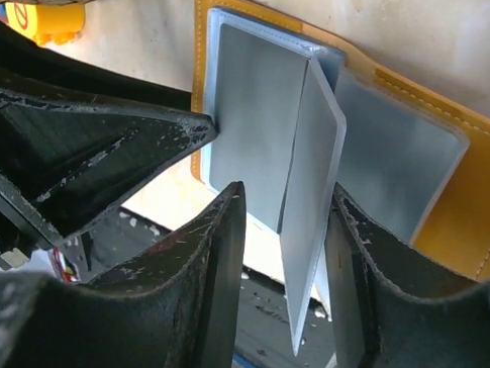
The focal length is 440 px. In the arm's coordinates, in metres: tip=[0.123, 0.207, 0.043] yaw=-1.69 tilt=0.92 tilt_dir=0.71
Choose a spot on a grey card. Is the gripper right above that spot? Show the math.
Grey card: at (321, 123)
Spot straight below the gripper: (301, 182)
Gap right in the picture ≈ 0.012 m
Gap up in the picture ≈ 0.025 m
Picture right, in the arm's axes = (cos(yaw), sin(yaw)) = (cos(-1.69), sin(-1.69)) = (-0.119, -0.993)
Picture up, in the arm's axes = (-sin(yaw), cos(yaw)) = (0.993, -0.119)
Move = gap right × picture right + gap up × picture up = 0.012 × (-0.119, -0.993) + 0.025 × (0.993, -0.119) = (0.023, -0.015) m
Goal = tip + move = (0.123, 0.207) + (0.023, -0.015) = (0.146, 0.192) m
Length of the move = √(0.023² + (-0.015)²) = 0.027 m
Lined up (within 0.02 m)? 0.027 ≥ 0.02, so no
